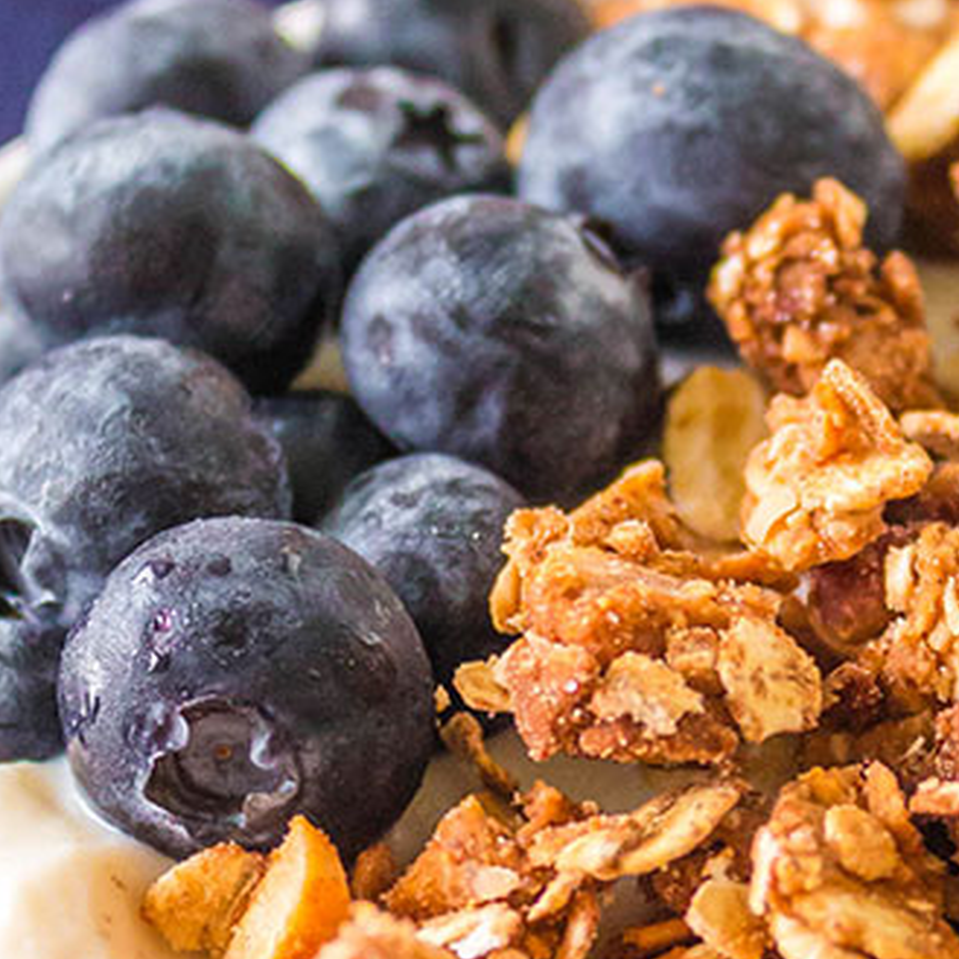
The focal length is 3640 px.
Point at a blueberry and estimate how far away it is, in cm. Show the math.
Position in the image: (701, 141)
Edges: (526, 141), (887, 138)
Apparent span = √((887 - 526)² + (141 - 138)²) = 361 px
Real span ≈ 1.8 cm
Depth = focal length · real span / apparent span = 3640 · 1.8 / 361 = 18.1 cm
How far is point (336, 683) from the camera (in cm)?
15.8
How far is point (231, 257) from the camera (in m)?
0.178
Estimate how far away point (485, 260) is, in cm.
17.4
